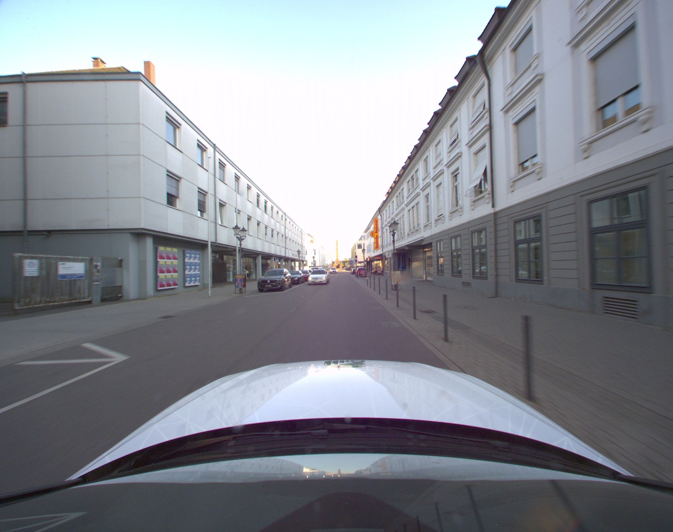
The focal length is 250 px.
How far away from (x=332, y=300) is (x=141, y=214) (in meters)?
10.8

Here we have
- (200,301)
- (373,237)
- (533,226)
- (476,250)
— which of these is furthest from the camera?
(373,237)

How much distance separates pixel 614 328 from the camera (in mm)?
5479

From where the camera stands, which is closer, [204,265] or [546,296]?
[546,296]

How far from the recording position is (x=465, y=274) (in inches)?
558

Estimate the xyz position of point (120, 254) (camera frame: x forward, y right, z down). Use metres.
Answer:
(13.06, -11.45, -0.53)

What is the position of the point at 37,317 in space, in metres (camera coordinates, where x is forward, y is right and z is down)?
(8.58, -10.35, 1.77)

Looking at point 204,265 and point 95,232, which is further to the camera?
point 204,265

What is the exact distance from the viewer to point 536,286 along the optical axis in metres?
9.03

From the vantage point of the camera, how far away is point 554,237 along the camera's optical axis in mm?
8250

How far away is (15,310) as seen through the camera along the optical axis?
9955mm

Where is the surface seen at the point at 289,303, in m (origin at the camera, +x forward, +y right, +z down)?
(10.96, -2.24, 1.65)

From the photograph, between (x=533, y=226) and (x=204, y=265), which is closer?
(x=533, y=226)

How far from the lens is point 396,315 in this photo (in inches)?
313

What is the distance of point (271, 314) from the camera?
819 cm

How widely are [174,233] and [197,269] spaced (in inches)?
170

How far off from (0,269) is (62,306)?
6.46 meters

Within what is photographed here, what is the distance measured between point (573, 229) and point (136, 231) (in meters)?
18.4

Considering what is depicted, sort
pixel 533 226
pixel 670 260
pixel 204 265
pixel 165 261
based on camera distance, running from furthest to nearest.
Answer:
pixel 204 265 > pixel 165 261 > pixel 533 226 > pixel 670 260

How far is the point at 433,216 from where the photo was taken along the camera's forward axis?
1893 centimetres

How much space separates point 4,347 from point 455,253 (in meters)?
18.1

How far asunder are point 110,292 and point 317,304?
424 inches

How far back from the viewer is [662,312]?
5.48 m
